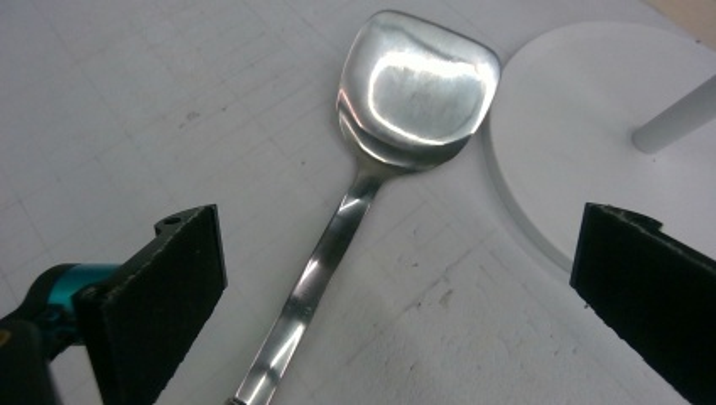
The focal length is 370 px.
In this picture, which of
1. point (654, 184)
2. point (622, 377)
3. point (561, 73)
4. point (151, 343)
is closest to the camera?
point (151, 343)

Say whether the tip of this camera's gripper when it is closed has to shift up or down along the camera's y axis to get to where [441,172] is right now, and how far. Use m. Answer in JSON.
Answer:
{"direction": "up", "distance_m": 0.025}

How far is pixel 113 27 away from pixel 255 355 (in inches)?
10.17

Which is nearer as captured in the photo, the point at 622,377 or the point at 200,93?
the point at 622,377

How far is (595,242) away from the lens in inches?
3.34

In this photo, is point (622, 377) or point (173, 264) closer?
point (173, 264)

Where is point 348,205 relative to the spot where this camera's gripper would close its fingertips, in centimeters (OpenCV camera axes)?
(-1.4, -0.5, 10.7)

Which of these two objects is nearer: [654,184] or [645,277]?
[645,277]

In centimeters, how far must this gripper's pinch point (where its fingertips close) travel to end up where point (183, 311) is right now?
6.1

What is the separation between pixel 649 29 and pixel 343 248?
0.920 feet

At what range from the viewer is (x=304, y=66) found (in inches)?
10.35

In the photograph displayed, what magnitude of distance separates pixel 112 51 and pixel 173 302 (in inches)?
10.68

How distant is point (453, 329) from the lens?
0.20 meters

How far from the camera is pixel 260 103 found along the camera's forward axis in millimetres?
250

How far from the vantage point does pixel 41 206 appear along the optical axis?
0.22 metres

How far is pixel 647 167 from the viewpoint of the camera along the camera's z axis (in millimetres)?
229

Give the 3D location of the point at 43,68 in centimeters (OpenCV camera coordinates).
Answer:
(-22.1, -9.4, 25.5)

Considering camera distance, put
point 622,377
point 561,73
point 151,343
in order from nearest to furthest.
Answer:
point 151,343, point 622,377, point 561,73

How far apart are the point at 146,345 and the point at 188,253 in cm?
1.9

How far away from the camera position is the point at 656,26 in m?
0.29

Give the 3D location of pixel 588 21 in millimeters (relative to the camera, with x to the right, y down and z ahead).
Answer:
(182, -143, 288)

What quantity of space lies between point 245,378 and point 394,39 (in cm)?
21.2

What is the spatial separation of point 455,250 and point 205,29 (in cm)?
24.0

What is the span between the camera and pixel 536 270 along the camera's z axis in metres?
0.21

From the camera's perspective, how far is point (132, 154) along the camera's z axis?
0.766 feet

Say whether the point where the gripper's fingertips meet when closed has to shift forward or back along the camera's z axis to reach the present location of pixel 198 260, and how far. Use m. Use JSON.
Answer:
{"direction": "back", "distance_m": 0.033}

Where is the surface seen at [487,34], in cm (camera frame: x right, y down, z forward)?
(9.9, -12.8, 27.9)
